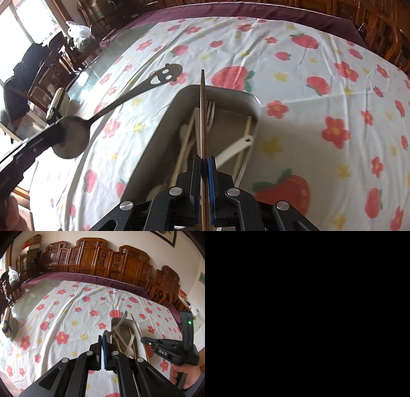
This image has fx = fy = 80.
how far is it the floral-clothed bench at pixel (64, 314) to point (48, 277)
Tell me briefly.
They're about 106.1 centimetres apart.

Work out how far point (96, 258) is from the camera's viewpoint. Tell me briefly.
The depth is 95.7 centimetres.

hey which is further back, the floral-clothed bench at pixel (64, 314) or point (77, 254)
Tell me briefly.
Point (77, 254), I'd say.

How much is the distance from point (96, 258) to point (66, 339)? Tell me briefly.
It comes to 122.2 centimetres.

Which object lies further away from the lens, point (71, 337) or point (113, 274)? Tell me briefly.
Point (113, 274) is further.

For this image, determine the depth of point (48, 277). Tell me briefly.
It's 88.8 centimetres away.

